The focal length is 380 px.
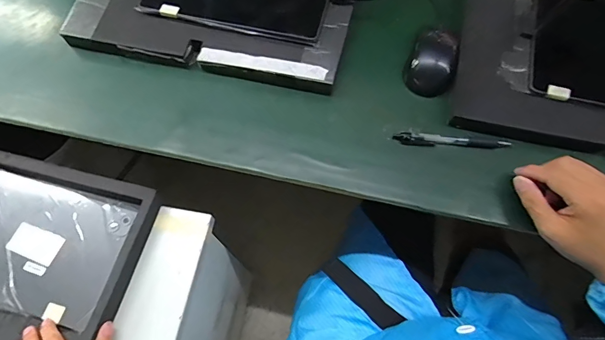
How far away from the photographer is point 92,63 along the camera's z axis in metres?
0.529

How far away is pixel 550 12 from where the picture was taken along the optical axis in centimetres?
52.7

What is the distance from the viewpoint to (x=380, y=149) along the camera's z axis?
0.476m

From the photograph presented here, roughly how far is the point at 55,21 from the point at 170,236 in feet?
1.169

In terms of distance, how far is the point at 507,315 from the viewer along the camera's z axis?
1.897ft

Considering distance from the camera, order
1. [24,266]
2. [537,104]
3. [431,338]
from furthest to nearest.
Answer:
[24,266], [537,104], [431,338]

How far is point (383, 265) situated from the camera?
22.81 inches

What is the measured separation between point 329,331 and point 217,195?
63.1 cm

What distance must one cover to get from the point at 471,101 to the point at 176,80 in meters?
0.392

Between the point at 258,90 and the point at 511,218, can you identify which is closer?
the point at 511,218

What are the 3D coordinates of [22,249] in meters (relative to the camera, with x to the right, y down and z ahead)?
(-0.391, 0.110, 0.530)

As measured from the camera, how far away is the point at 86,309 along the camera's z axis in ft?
1.666

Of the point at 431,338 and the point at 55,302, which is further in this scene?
the point at 55,302

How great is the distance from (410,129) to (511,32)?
0.194 m

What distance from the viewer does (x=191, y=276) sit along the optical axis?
21.56 inches

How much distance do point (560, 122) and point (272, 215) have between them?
2.487 feet

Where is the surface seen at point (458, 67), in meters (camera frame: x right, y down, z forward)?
(0.208, -0.137, 0.509)

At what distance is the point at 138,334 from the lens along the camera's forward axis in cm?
51.5

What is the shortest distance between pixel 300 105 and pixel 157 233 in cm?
28.7

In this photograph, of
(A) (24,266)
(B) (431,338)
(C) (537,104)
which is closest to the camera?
(B) (431,338)

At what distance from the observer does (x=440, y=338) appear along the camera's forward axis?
41.2 centimetres

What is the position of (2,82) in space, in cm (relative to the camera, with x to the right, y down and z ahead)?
(-41.7, -12.2, 52.3)

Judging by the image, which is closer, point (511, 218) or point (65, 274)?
point (511, 218)
